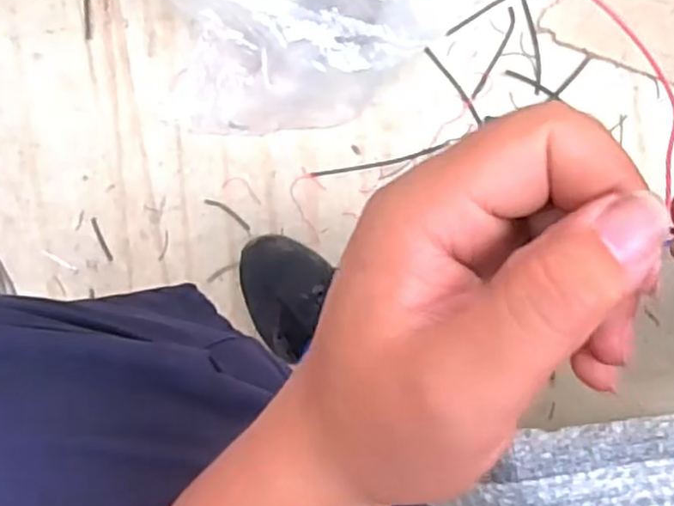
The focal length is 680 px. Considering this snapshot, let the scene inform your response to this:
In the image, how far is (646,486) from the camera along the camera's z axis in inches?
17.99

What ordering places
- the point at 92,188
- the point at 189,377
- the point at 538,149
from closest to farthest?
the point at 538,149 → the point at 189,377 → the point at 92,188

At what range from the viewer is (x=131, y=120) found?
0.79 meters

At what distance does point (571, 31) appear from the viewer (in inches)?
26.76

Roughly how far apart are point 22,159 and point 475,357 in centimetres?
79.7

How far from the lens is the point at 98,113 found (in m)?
0.80

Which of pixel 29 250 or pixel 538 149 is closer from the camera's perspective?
pixel 538 149

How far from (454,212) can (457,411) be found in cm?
4.4

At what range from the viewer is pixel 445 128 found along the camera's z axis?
2.329ft

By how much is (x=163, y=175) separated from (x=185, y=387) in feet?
1.68

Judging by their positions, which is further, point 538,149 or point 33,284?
point 33,284

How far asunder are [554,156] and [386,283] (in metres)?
0.05

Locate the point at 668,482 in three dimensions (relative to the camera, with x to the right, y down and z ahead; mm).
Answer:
(235, 162, 453)

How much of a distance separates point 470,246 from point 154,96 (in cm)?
68.4

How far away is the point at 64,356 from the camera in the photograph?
11.34 inches

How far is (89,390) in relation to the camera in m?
0.28

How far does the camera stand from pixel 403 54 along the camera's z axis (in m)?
0.61

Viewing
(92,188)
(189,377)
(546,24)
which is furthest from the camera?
(92,188)

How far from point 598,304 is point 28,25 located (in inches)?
32.60

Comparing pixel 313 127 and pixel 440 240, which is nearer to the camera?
pixel 440 240

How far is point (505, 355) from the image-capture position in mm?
133

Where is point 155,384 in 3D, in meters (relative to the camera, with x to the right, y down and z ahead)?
(-0.077, 0.057, 0.300)

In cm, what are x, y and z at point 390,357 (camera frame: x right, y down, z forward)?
(1.2, 2.3, 14.6)
